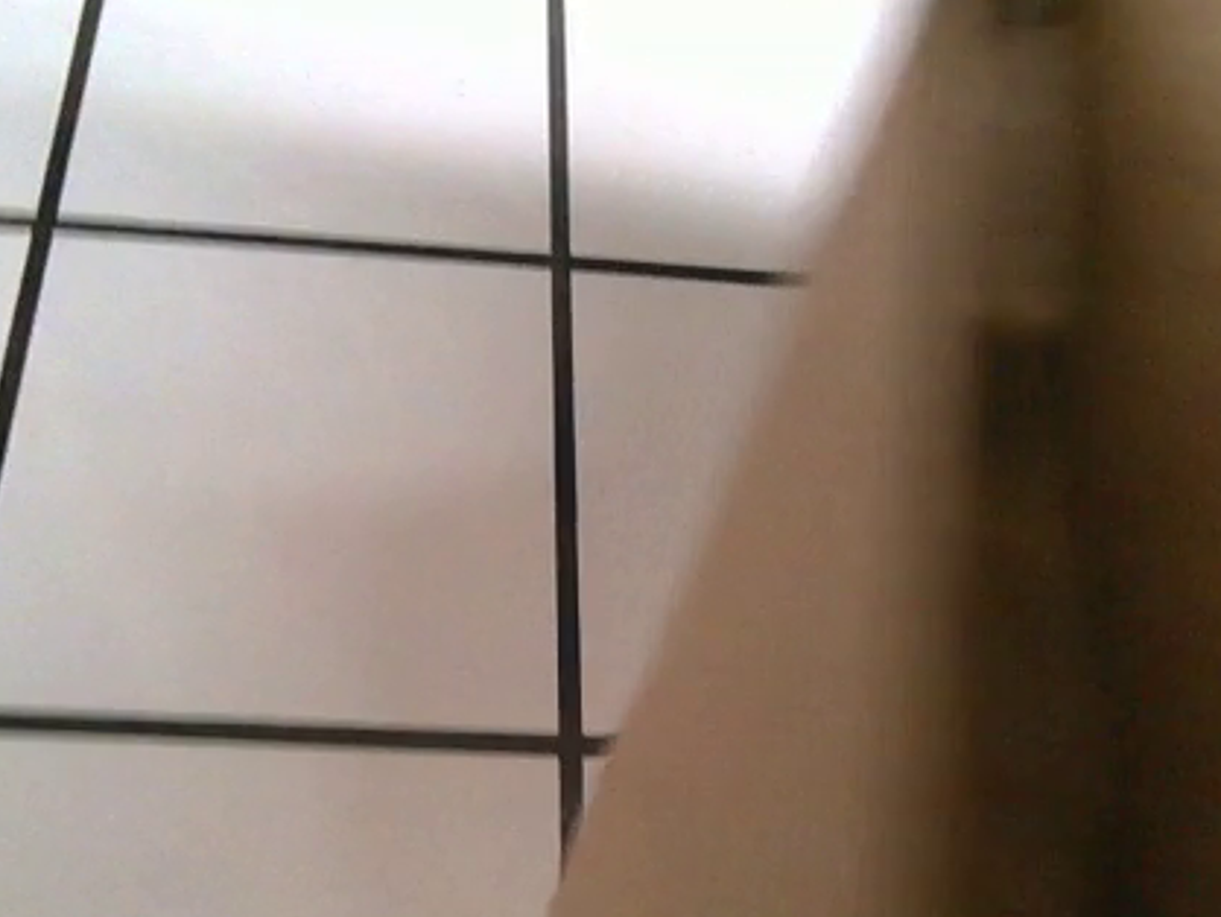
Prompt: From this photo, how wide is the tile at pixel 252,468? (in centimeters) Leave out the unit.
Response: 9.4

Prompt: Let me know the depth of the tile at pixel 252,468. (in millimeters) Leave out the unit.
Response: 203

